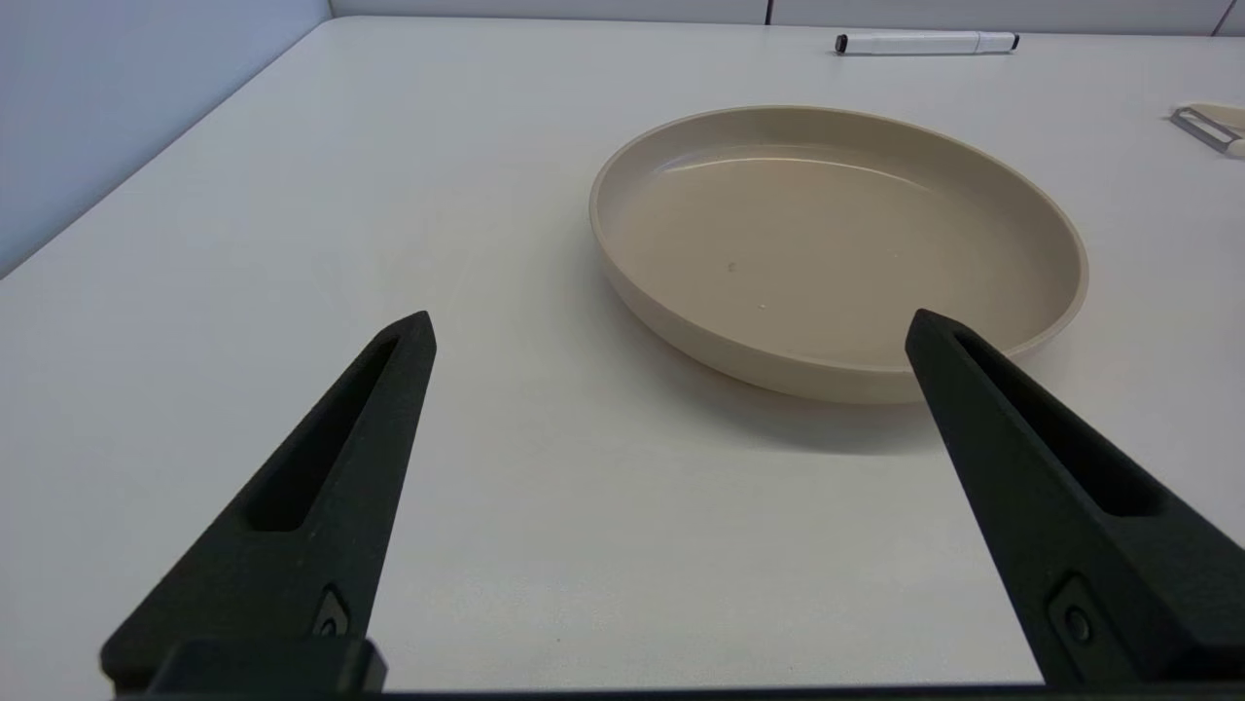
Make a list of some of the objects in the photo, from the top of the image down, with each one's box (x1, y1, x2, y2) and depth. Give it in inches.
- white marker pen: [836, 31, 1019, 55], 20.1 in
- beige oval tray: [590, 107, 1086, 403], 11.8 in

